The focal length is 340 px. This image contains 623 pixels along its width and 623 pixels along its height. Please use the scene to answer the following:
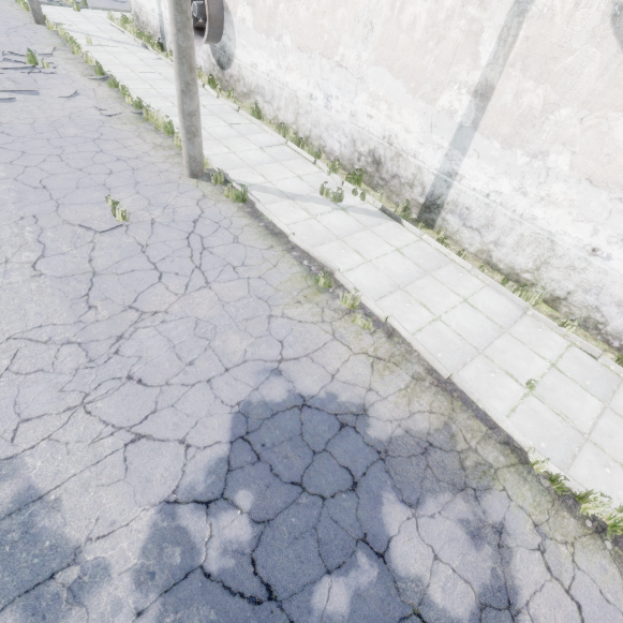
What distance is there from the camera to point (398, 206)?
9.84m

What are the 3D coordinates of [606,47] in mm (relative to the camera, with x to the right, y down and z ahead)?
(4818, -4304, 5524)

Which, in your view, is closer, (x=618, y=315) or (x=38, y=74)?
(x=618, y=315)

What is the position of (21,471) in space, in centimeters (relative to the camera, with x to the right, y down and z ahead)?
(-327, 181, 393)

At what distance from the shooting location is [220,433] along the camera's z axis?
15.0ft

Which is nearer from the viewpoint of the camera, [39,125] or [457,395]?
[457,395]

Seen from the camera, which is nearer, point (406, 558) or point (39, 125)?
point (406, 558)

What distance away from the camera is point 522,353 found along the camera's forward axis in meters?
6.48

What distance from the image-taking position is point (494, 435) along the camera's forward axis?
203 inches

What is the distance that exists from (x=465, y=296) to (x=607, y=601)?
16.7ft

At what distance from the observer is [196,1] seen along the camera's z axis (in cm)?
1278

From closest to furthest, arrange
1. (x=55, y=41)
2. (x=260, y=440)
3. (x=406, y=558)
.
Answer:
(x=406, y=558) → (x=260, y=440) → (x=55, y=41)

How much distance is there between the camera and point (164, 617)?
3276mm

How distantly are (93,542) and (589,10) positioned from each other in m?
10.2

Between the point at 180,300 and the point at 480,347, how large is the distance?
557 cm

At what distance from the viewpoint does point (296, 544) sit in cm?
383

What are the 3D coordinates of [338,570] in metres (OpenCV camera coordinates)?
(0.29, 2.82, 3.72)

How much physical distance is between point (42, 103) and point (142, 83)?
415 centimetres

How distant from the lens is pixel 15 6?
62.1 ft

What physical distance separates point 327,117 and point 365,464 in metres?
10.2

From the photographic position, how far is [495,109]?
7.06 meters

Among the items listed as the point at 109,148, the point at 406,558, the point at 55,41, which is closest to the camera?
the point at 406,558

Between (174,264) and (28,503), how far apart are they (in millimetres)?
4216
